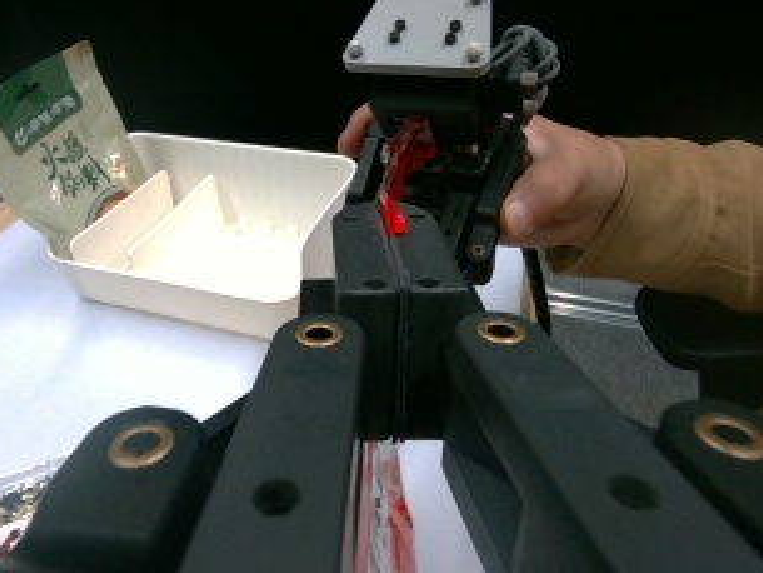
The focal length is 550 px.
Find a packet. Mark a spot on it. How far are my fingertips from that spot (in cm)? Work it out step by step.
Where the fingertips would meet: pixel (369, 250), depth ~ 10.8 cm
Packet: pixel (41, 133), depth ~ 40.7 cm
Ahead = object depth - fingertip depth = 40.7 - 10.8 = 29.9 cm
Right of the fingertips ~ -23.4 cm
Down from the fingertips ~ -10.1 cm
Total distance = sqrt(ahead**2 + right**2 + down**2) = sqrt(29.9**2 + (-23.4)**2 + (-10.1)**2) = 39.3 cm
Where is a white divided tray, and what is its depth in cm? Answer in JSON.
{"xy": [203, 251], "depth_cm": 48.8}
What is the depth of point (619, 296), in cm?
149.3
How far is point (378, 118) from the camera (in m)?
0.238
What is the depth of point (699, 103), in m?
0.745
